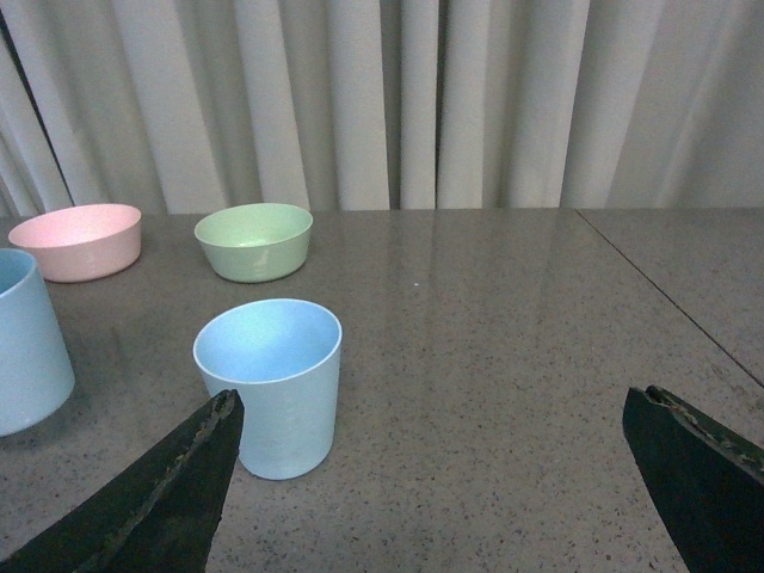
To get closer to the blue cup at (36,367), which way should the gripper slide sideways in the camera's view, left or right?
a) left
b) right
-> a
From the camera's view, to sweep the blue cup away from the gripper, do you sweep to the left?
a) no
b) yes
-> b
